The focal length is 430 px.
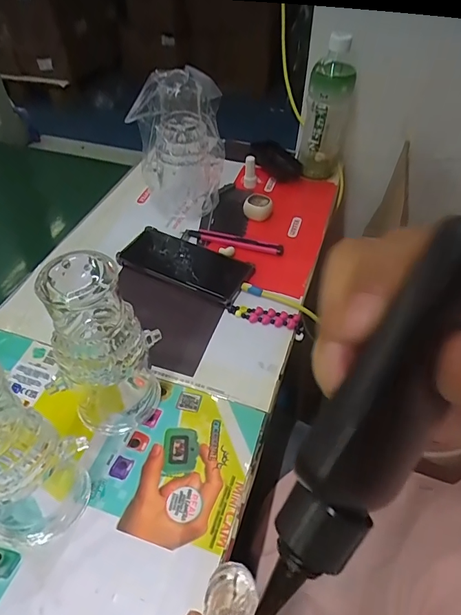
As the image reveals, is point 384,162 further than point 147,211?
Yes

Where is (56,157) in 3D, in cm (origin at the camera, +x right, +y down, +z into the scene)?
(-34.3, -29.5, 83.9)

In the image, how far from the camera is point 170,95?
51.4 cm

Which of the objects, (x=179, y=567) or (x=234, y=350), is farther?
(x=234, y=350)

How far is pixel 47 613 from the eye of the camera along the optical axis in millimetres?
307

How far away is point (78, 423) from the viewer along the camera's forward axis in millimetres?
402

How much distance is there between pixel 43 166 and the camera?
84.7cm

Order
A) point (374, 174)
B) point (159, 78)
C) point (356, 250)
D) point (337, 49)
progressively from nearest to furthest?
point (356, 250), point (159, 78), point (337, 49), point (374, 174)

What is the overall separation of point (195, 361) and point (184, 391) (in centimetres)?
9.6

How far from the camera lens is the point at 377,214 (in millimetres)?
802

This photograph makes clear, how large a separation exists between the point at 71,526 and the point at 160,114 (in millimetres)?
461

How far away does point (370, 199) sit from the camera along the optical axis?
90.6cm

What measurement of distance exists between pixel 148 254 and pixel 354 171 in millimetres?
452

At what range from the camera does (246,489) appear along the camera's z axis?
0.37m

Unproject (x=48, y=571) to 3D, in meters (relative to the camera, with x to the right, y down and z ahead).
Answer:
(-0.138, 0.200, 0.324)

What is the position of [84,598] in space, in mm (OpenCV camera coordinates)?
(-107, 213, 313)

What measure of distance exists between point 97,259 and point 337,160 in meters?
0.52

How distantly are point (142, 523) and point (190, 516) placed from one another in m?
0.04

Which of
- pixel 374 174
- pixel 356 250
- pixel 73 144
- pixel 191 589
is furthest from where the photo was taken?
pixel 73 144

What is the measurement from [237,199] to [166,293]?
20.2 centimetres

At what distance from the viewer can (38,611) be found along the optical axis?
0.31 meters

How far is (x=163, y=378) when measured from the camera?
1.444ft

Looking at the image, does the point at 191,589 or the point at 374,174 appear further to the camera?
the point at 374,174
